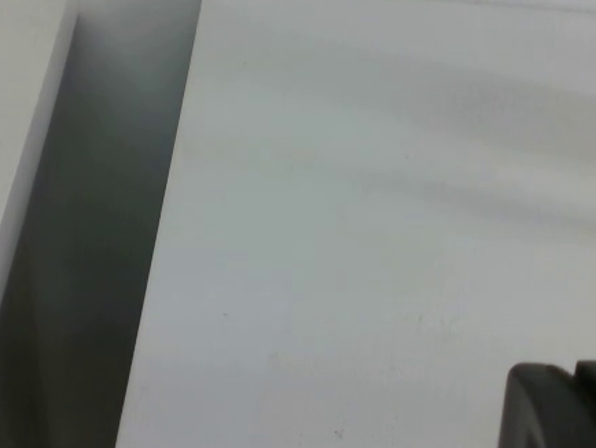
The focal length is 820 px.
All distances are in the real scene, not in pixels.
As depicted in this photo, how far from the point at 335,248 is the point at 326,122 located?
96mm

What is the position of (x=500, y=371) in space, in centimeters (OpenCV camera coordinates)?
(7.6, 5.5, 31.6)

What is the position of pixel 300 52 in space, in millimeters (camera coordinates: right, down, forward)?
(1, -101, 484)

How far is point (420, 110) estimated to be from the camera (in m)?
0.449

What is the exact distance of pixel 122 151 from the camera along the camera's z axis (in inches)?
24.36

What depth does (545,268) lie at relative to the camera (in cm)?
36.3

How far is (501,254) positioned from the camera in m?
0.367

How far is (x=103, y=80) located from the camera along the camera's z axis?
1.896ft

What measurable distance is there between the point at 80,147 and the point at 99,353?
18.8 cm

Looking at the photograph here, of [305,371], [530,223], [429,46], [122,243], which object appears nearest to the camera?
[305,371]

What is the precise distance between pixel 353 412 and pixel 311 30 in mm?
281

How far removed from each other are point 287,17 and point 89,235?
0.887 feet

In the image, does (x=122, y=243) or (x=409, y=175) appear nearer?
(x=409, y=175)

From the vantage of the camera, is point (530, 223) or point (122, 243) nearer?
point (530, 223)

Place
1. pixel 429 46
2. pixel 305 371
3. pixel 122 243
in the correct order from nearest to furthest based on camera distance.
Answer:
pixel 305 371
pixel 429 46
pixel 122 243

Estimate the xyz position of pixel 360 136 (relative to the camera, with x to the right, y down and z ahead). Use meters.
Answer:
(0.032, -0.045, 0.425)

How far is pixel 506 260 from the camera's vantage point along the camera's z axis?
1.196 feet

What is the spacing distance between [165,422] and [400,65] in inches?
10.98

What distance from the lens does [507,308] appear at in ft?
1.122

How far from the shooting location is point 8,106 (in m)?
0.406

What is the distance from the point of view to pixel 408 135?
430 millimetres

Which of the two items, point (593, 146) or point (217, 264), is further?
point (593, 146)

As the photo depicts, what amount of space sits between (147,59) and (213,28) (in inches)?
3.39
